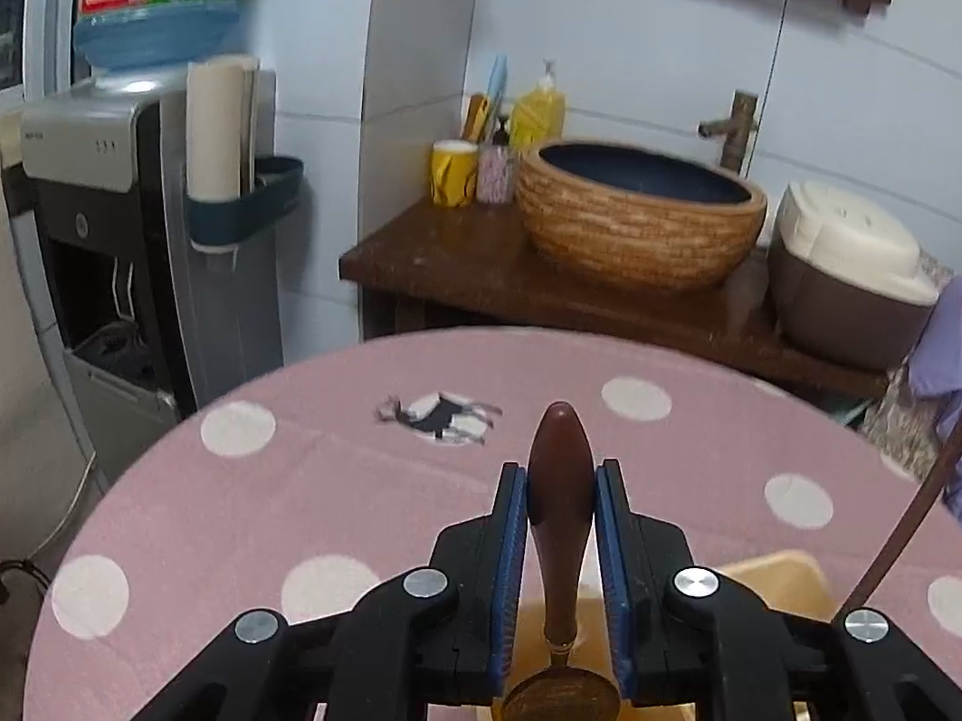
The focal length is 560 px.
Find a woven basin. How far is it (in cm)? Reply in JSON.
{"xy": [633, 217], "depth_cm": 67.2}
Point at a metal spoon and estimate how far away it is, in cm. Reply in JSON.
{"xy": [562, 703], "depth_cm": 12.4}
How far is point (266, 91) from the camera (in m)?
0.682
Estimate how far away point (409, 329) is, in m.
0.801
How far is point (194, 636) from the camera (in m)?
0.251
